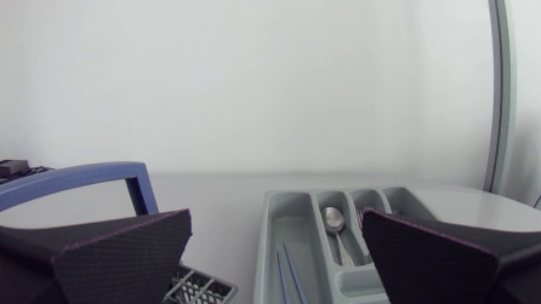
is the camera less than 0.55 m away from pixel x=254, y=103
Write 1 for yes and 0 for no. 0
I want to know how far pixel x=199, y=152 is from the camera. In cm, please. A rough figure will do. 83 cm, roughly.
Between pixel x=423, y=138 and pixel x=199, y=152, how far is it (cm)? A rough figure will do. 70 cm
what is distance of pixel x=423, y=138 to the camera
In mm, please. The depth is 772 mm.
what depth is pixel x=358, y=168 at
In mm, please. Somewhere near 808 mm.
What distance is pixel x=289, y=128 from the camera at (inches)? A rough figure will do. It's 31 in away.
